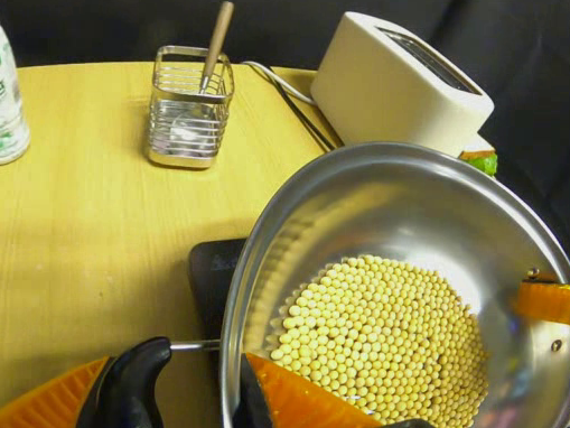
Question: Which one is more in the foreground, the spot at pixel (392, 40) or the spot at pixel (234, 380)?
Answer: The spot at pixel (234, 380).

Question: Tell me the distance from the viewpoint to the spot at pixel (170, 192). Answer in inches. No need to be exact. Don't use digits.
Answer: Thirteen inches.

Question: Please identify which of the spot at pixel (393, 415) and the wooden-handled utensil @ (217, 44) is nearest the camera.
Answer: The spot at pixel (393, 415).

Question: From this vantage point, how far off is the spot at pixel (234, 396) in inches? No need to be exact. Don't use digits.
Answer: Four inches.

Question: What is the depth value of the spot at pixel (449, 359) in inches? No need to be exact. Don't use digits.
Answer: Nine inches.

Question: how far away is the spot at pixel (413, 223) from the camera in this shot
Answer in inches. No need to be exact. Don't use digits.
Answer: Ten inches.

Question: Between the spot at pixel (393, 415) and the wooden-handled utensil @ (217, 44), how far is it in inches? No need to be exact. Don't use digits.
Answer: Sixteen inches.

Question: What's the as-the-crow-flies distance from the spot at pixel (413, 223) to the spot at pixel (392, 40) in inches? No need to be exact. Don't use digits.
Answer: Ten inches.

